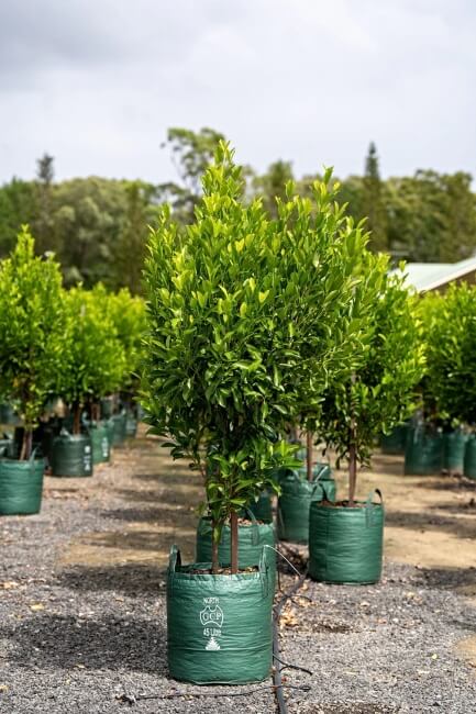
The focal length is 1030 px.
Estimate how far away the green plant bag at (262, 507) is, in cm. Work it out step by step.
Edges: (264, 491), (264, 523)
Actual size ≈ 35.7 cm
Apparent size = 523 - 491 = 32 px
Distance = focal length × actual size / apparent size = 1030 × 35.7 / 32 = 1149.1 cm
